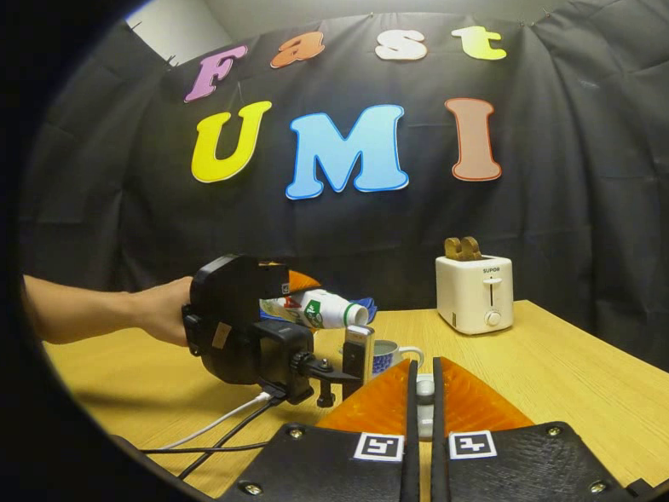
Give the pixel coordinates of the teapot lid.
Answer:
(423, 395)

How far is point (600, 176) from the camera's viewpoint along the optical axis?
402 millimetres

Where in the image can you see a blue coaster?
(366, 304)

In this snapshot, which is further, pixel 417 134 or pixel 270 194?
pixel 270 194

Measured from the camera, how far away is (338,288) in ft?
2.540

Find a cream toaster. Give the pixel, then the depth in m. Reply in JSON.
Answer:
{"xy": [475, 292], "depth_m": 0.436}

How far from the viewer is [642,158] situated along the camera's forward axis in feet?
0.894

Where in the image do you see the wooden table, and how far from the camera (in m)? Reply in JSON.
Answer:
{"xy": [594, 390], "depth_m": 0.158}

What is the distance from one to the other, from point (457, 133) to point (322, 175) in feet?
1.366

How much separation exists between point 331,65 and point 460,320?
1003 millimetres

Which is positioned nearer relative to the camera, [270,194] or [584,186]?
[584,186]

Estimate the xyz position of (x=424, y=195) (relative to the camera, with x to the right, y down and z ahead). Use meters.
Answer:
(0.239, -0.171, 0.691)

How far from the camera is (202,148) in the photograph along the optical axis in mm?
850

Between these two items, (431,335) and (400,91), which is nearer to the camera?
(431,335)

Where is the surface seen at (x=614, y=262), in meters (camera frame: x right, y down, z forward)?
(0.622, 0.039, 0.370)

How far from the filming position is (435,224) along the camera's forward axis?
0.692 meters

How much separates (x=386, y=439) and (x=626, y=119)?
32.81 inches

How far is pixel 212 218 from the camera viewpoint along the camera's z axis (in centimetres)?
85.4

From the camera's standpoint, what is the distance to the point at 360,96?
29.09 inches

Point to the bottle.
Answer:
[321, 310]

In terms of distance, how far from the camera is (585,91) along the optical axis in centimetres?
38.9

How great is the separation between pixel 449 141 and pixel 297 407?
78.5cm
